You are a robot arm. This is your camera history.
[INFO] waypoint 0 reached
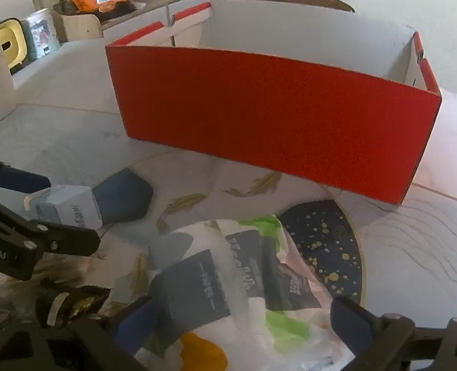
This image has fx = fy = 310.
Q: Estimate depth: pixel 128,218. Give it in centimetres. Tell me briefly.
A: Close to 24.9cm.
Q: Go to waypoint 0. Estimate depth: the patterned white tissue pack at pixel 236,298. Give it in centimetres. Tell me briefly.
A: Approximately 12.3cm.
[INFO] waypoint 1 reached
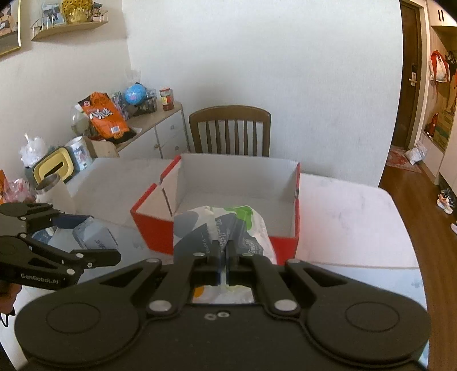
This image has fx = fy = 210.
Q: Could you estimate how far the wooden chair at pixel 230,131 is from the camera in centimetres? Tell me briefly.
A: Looks like 121.2cm.
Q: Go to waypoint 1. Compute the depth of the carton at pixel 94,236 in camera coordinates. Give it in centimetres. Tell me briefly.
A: It's roughly 18.7cm from the lens.
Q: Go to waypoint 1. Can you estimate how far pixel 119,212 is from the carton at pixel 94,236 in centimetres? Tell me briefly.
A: Estimated: 36.2cm.
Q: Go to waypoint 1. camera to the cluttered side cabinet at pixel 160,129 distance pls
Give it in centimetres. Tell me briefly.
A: Maybe 106.6cm.
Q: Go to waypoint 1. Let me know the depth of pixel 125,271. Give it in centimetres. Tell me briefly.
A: 7.8cm, roughly.
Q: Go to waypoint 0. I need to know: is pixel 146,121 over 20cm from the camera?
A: Yes
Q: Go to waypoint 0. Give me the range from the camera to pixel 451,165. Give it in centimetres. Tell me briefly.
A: Close to 28.2cm.
